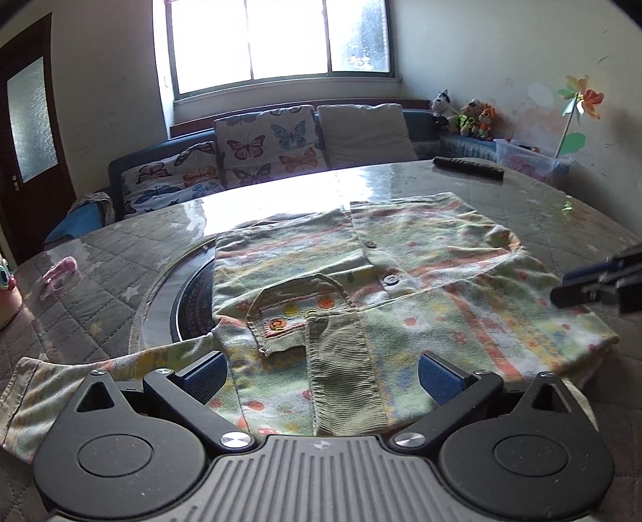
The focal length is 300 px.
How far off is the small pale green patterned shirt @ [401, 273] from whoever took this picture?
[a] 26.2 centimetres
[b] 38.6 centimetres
a

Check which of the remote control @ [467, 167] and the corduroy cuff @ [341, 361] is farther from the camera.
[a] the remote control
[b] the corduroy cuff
a

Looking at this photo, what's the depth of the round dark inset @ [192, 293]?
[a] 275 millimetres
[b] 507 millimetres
a

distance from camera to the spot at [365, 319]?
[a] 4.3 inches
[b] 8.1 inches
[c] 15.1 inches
b

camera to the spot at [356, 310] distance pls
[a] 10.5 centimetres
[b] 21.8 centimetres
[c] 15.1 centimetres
b

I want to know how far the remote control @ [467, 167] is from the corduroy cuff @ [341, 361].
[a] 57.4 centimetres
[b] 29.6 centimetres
a

